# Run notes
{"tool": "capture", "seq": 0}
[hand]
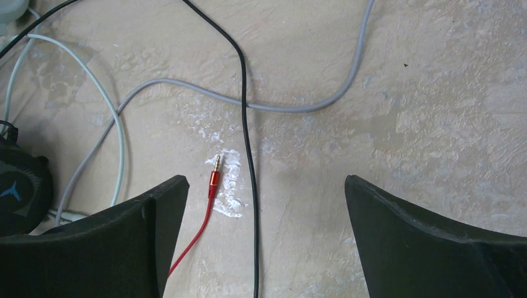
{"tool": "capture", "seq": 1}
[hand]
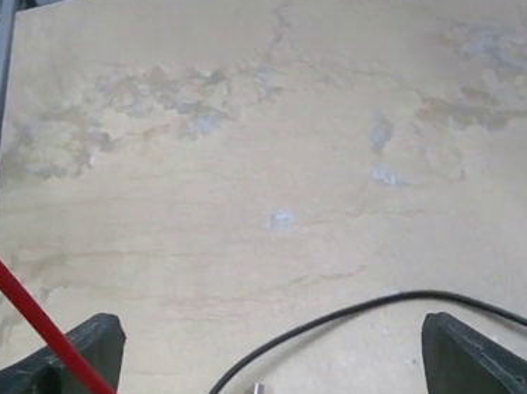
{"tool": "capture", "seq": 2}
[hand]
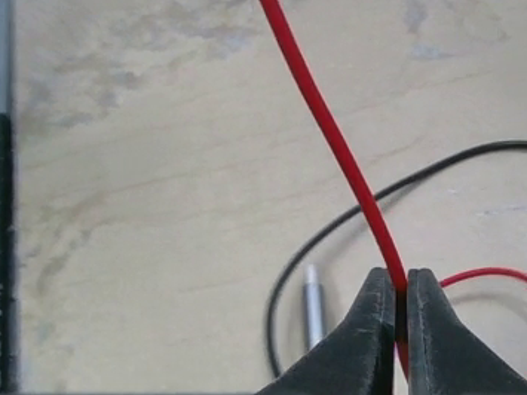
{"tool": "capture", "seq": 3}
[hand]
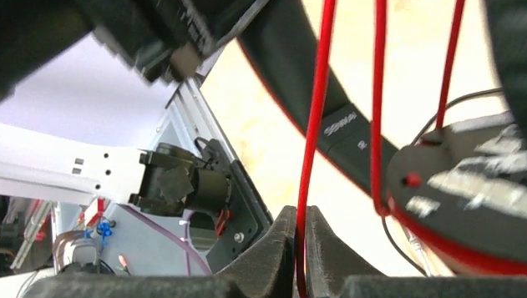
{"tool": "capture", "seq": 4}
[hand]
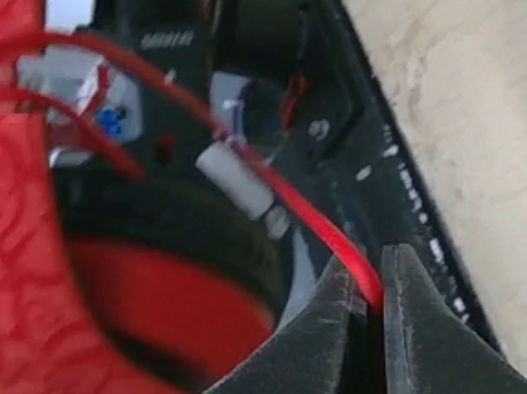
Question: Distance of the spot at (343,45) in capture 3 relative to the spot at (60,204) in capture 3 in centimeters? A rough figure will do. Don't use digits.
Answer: One hundred nineteen centimetres

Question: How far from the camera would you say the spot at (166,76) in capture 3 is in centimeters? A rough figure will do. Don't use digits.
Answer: Eleven centimetres

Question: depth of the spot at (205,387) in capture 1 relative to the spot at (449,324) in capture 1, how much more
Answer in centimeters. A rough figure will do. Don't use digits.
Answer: Seventeen centimetres

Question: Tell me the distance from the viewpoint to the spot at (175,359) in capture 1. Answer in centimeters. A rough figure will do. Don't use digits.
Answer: Thirty-one centimetres

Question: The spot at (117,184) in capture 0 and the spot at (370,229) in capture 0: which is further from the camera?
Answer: The spot at (117,184) in capture 0

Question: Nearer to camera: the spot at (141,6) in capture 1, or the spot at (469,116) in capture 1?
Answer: The spot at (469,116) in capture 1

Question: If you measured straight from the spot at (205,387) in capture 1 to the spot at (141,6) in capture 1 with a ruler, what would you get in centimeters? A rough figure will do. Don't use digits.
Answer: Thirty-nine centimetres

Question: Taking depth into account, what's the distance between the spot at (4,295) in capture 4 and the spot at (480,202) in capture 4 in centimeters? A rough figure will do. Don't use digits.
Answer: Thirty centimetres

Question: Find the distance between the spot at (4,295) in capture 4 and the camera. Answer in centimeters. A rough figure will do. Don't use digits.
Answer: Seventeen centimetres

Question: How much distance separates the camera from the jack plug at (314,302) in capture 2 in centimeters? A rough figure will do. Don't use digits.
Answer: Twenty-eight centimetres

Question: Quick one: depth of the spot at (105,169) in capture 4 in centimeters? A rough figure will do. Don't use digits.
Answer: Twenty centimetres

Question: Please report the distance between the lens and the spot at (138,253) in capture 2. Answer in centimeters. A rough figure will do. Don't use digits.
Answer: Thirty-four centimetres

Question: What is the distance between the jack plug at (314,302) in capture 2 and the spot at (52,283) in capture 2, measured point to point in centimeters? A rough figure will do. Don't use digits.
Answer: Fourteen centimetres

